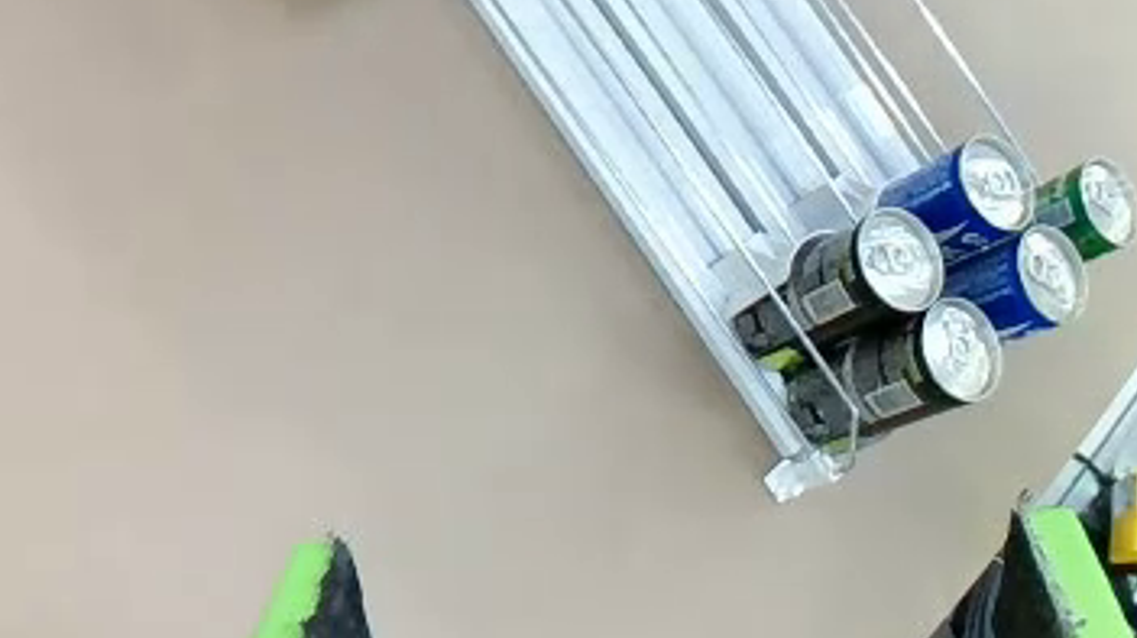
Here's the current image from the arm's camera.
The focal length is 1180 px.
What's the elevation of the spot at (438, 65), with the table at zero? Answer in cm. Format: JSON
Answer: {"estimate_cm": 0.0}
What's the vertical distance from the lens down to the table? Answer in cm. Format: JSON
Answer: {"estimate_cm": 51.6}
